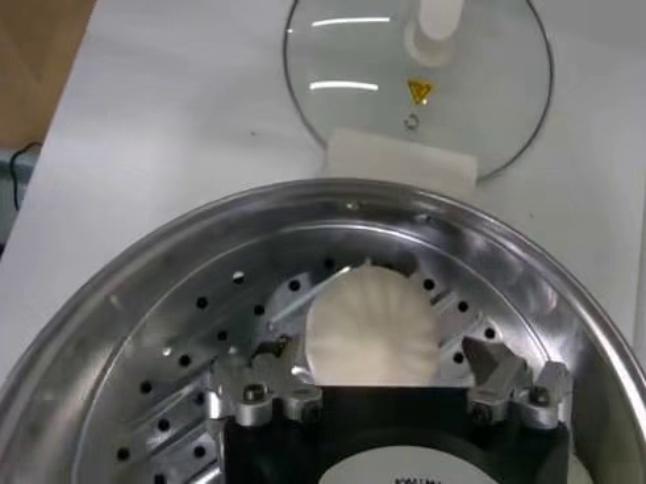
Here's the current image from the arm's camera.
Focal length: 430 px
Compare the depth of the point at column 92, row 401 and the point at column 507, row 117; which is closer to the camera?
point at column 92, row 401
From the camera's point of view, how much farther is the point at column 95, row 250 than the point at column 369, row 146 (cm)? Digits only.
18.9
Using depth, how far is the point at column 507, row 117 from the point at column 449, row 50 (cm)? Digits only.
9.6
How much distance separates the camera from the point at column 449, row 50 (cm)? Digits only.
40.4
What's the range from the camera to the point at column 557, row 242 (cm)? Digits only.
41.6
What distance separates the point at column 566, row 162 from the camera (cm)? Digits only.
43.2
